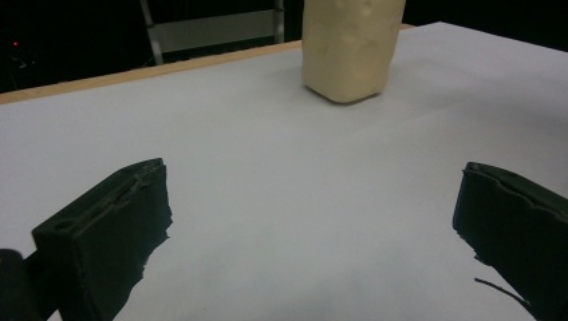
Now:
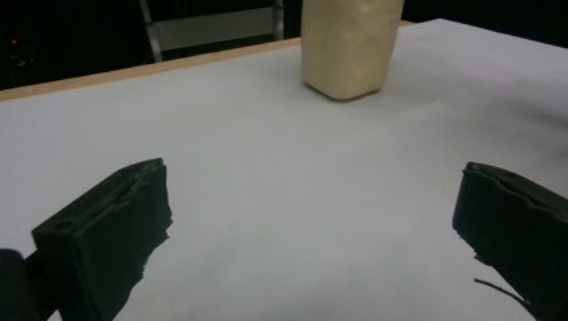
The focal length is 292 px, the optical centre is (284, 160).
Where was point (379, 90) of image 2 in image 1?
[380, 93]
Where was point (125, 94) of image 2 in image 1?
[127, 96]
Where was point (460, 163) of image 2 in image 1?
[461, 164]
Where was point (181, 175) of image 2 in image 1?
[183, 177]
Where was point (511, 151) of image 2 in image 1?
[511, 154]
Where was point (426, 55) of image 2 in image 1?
[426, 58]
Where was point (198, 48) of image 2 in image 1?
[199, 51]
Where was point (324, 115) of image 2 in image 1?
[325, 118]
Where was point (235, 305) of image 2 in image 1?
[236, 307]
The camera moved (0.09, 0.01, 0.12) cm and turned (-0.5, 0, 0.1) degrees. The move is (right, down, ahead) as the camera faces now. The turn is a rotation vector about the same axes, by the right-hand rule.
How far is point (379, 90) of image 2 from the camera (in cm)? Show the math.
In image 1: (380, 93)
Lens distortion: small
With the camera's turn undone = (380, 93) rotated by (0.5, 0, -0.1) degrees = (380, 90)
Shift in x = 380 − 379 = 1 px, too small to triangulate
Depth by eye ≈ 34.9 cm
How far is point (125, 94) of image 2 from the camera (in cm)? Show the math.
In image 1: (127, 96)
Lens distortion: small
With the camera's turn undone = (127, 96) rotated by (0.5, 0, -0.1) degrees = (127, 94)
Shift in x = 127 − 125 = 2 px, too small to triangulate
Depth by eye ≈ 34.1 cm
